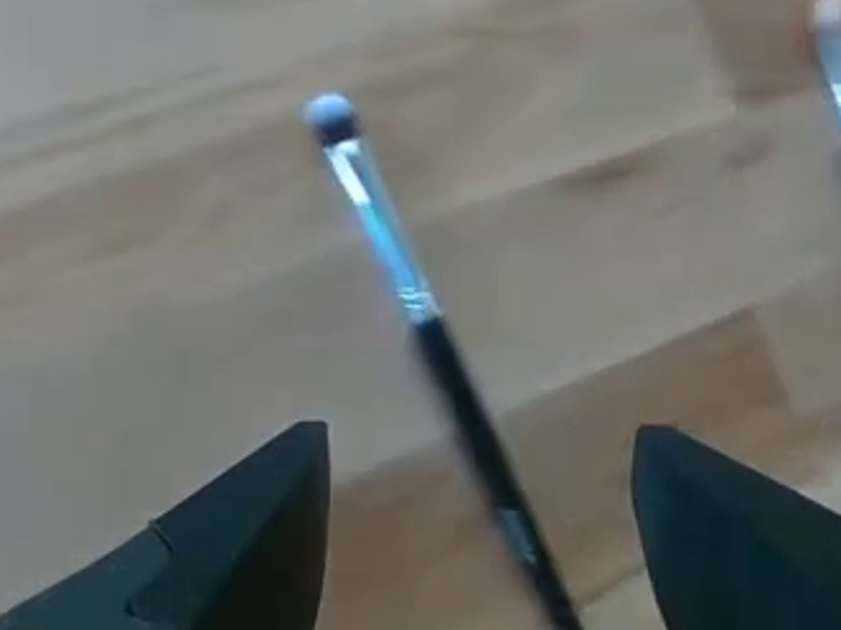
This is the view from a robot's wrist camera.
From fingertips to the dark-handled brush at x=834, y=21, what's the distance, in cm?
17.1cm
